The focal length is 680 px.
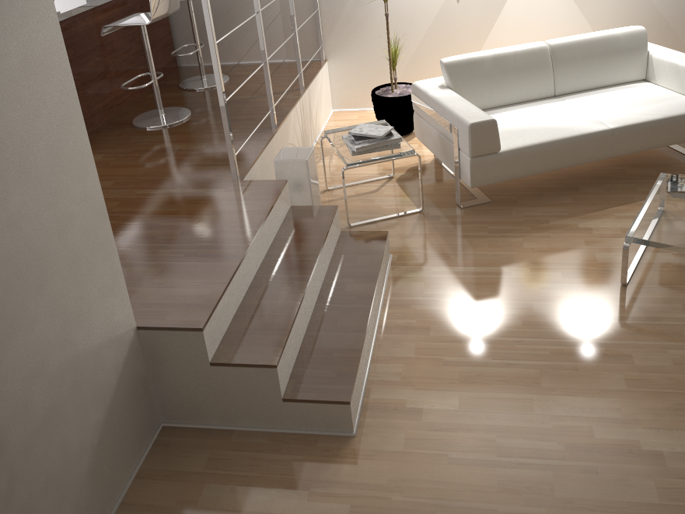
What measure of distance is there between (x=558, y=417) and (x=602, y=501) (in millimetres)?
354

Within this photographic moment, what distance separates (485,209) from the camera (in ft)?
12.9

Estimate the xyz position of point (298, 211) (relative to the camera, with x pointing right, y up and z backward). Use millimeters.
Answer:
(-226, 230, -3489)

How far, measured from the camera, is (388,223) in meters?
3.91

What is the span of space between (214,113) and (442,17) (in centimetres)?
196

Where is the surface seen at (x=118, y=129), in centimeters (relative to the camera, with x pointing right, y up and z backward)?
(-147, 83, -442)

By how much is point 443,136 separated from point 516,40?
1654 millimetres

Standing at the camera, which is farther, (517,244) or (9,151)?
(517,244)

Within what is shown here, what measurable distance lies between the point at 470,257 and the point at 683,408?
4.11 feet

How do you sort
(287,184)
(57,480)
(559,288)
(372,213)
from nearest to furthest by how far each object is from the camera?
(57,480)
(559,288)
(287,184)
(372,213)

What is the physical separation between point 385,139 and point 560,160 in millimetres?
1007

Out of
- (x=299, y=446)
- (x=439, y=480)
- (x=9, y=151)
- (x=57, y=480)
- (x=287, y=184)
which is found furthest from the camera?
(x=287, y=184)

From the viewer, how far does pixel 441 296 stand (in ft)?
10.7

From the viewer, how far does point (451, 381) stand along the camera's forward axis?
2788 mm

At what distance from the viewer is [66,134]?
6.67 feet

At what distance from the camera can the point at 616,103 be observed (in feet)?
13.4

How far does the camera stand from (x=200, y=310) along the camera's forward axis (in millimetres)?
2572

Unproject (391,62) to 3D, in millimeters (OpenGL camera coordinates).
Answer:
(356, 1403, -4798)

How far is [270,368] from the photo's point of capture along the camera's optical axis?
2.52 m

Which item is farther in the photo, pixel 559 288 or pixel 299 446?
pixel 559 288

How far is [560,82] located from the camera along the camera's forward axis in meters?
4.27

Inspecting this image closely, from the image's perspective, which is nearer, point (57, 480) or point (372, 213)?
point (57, 480)

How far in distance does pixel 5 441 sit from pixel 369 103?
423 centimetres
